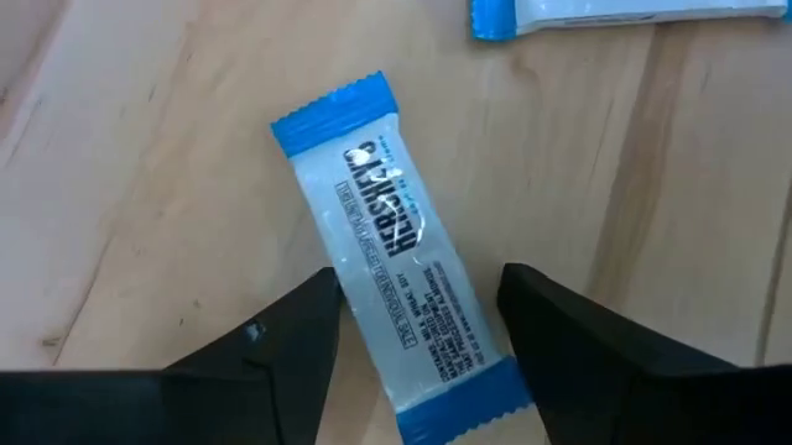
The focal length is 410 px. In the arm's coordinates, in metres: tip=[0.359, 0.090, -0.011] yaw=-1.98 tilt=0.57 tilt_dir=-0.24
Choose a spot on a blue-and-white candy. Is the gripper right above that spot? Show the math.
Blue-and-white candy: pixel (395, 252)
Where the gripper would land: (432, 289)
Offset right in the image ≈ -0.009 m
Offset up in the image ≈ 0.008 m
Image right, in the arm's axes = (cos(yaw), sin(yaw)) = (cos(-1.98), sin(-1.98)) = (-0.398, -0.917)
Image up, in the arm's axes = (-sin(yaw), cos(yaw)) = (0.917, -0.398)
Move = offset right × image right + offset up × image up = -0.009 × (-0.398, -0.917) + 0.008 × (0.917, -0.398) = (0.011, 0.005) m
Target = tip + move = (0.359, 0.090) + (0.011, 0.005) = (0.370, 0.095) m
Distance to move = √(0.011² + 0.005²) = 0.012 m
Lined up (within 0.02 m)? 0.012 < 0.02, so yes
